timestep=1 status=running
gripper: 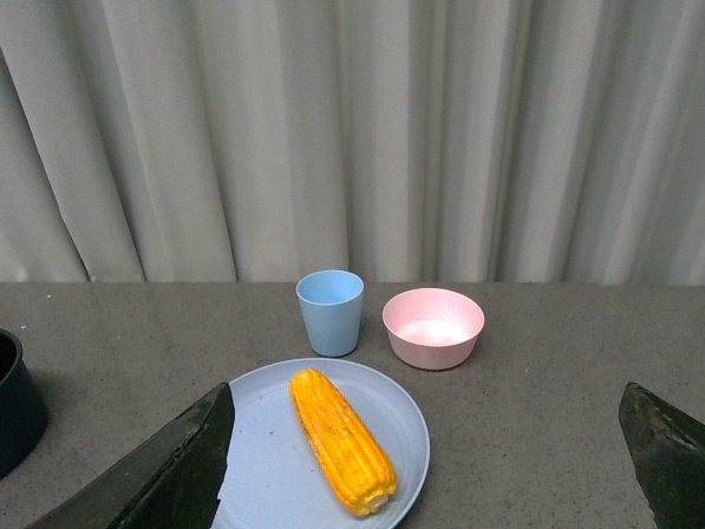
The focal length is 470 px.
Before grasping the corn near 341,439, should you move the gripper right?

No

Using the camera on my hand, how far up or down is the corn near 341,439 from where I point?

Down by 0.232 m

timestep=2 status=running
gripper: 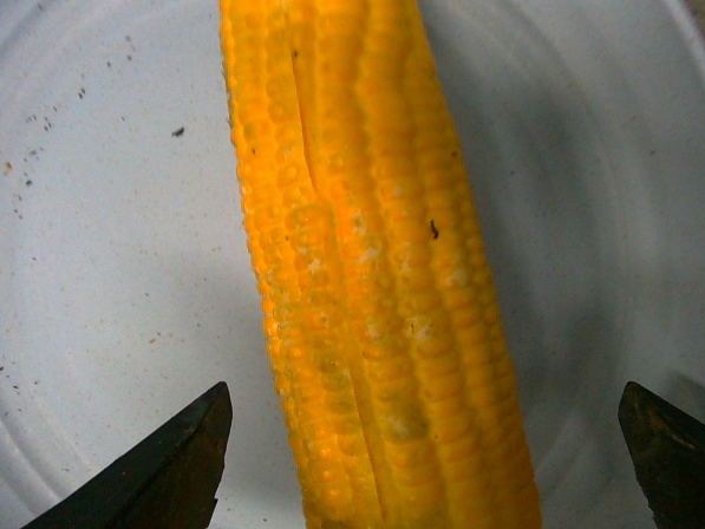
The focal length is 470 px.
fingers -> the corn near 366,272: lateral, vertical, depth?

Left by 0.010 m; up by 0.032 m; back by 0.004 m

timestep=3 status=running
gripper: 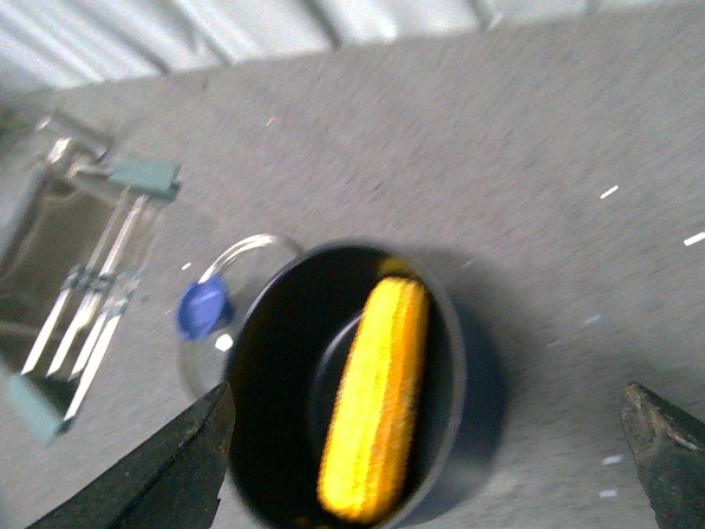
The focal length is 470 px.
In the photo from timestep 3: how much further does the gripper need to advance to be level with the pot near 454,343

0.108 m

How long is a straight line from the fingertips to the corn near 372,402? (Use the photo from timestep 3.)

0.190 m

